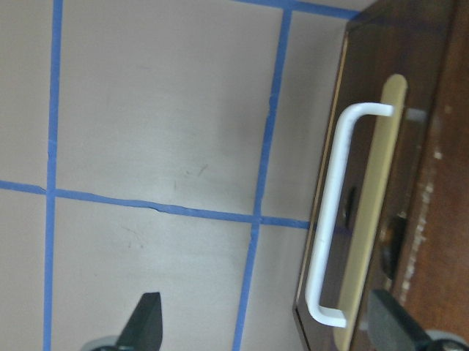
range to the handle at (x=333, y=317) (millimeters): 255
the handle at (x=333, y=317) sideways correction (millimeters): 59 right
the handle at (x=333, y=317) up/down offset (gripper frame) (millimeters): 59 down
